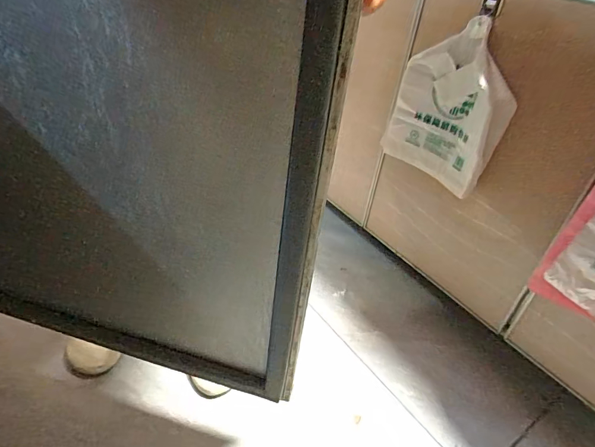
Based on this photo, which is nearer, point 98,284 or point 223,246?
point 223,246

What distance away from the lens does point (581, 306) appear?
1.810 ft

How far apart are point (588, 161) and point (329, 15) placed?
530mm

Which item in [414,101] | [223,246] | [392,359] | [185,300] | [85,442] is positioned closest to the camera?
[223,246]

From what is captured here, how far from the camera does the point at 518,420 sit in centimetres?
76.7

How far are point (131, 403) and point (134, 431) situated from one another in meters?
0.056

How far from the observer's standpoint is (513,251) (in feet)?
2.461

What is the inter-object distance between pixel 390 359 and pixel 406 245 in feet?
0.873

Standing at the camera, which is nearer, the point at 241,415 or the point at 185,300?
the point at 185,300

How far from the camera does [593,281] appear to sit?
0.545 meters

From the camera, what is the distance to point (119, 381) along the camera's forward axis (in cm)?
75.5

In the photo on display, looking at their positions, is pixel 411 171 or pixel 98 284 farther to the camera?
pixel 411 171

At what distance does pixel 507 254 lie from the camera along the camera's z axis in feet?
2.506

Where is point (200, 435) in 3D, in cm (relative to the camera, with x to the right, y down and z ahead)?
(-16.6, 36.1, 67.5)

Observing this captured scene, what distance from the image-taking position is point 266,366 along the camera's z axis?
50.8cm

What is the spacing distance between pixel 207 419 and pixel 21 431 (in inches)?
11.96

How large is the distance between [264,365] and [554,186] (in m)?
0.548

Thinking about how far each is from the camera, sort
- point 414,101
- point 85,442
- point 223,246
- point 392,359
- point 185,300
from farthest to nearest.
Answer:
point 392,359
point 414,101
point 85,442
point 185,300
point 223,246

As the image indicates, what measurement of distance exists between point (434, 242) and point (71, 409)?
79.2cm

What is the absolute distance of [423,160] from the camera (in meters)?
0.813

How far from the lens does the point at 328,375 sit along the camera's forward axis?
2.649 ft

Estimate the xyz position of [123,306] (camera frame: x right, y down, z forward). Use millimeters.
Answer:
(-227, 109, 520)

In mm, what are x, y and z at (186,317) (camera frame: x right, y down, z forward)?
(-140, 119, 504)
